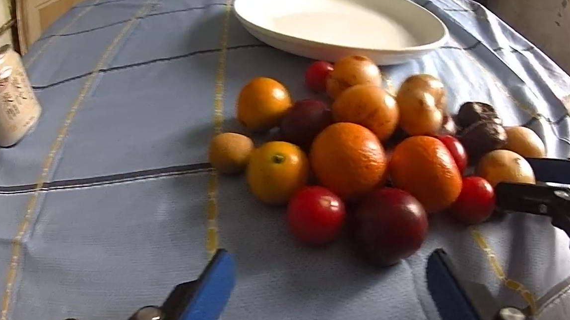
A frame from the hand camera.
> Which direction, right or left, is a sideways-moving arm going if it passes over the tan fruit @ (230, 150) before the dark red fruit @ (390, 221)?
Right
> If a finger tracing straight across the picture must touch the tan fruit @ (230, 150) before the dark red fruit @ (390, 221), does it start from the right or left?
Left
